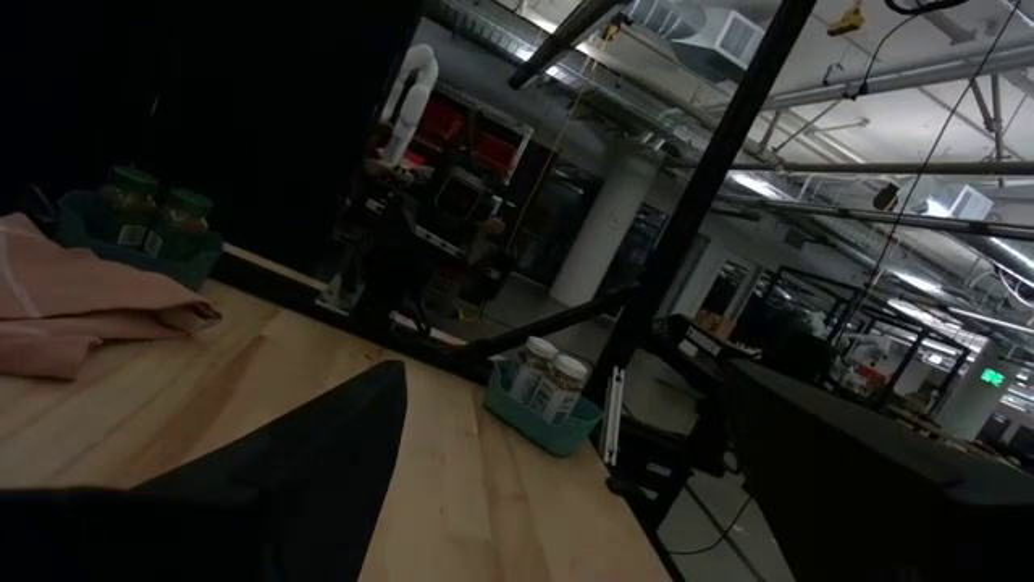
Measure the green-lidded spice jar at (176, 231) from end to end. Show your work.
True size: about 8.3 cm
Opposite edges: (165, 258), (194, 193)
Size in the image = sqrt((194 - 165)^2 + (258 - 193)^2) = 71 px
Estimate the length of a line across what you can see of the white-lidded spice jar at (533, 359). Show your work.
True size: about 8.7 cm
Opposite edges: (514, 396), (545, 339)
Size in the image = sqrt((545 - 514)^2 + (396 - 339)^2) = 65 px
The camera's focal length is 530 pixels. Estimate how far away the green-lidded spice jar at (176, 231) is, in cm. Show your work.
Depth = focal length * true size / size in the image = 530 * 8.3 / 71 = 62.0 cm
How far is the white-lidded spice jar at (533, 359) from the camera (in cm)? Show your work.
Depth = focal length * true size / size in the image = 530 * 8.7 / 65 = 70.9 cm
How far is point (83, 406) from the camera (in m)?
0.373
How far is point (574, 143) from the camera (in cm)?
488.2
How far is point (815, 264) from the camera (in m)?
4.774
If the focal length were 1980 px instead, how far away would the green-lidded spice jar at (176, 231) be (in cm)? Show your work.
Depth = focal length * true size / size in the image = 1980 * 8.3 / 71 = 231.5 cm
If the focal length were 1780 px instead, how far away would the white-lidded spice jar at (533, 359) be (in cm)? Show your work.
Depth = focal length * true size / size in the image = 1780 * 8.7 / 65 = 238.2 cm
